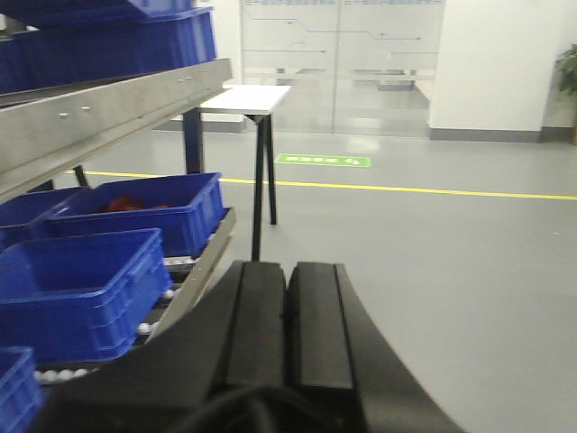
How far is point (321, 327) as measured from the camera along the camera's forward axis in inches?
3.70

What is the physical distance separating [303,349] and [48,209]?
1608mm

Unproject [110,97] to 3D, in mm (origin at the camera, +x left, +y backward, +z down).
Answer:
(291, -774, -171)

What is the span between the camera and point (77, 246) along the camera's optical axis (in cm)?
126.6

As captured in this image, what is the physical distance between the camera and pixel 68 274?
129.5cm

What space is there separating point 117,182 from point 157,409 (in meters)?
1.727

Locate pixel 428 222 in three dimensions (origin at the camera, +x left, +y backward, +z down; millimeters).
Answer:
(-825, -2466, 139)

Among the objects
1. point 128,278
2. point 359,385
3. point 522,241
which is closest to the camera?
point 359,385

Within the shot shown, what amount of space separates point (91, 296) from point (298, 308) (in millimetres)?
930

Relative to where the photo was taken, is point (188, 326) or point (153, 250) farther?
point (153, 250)

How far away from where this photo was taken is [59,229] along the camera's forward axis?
1.421 m

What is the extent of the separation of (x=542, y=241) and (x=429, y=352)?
1.139 m

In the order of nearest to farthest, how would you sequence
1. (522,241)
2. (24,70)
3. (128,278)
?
(128,278), (24,70), (522,241)

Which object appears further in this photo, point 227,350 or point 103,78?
point 103,78

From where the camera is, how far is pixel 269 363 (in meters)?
0.084

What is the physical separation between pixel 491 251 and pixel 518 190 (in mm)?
966

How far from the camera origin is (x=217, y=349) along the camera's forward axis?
0.082m

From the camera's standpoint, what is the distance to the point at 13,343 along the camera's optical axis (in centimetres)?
99.1

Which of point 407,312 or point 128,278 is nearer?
point 128,278

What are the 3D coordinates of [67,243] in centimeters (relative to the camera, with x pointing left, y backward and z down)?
(59.8, -126.9, 13.0)

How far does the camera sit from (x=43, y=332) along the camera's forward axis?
3.196 ft

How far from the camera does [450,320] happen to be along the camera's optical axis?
164.8 centimetres

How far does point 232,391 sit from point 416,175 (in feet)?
10.924
